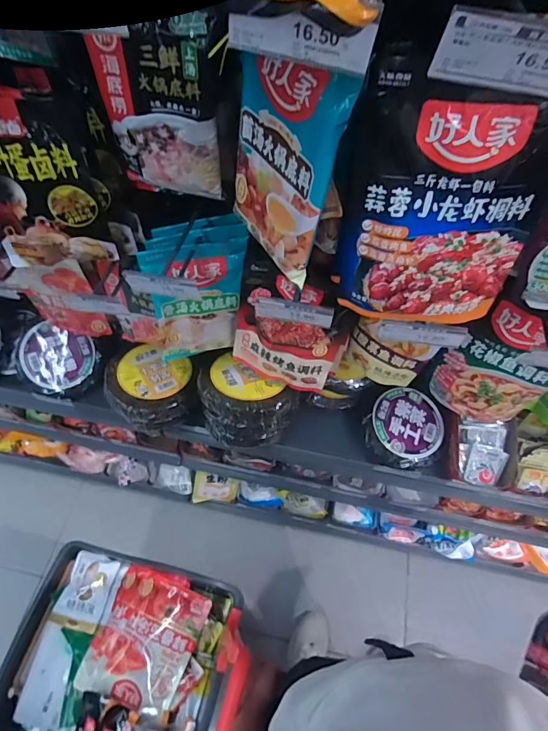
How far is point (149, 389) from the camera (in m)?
0.883
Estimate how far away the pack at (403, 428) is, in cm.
96.6
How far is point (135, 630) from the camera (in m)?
0.872
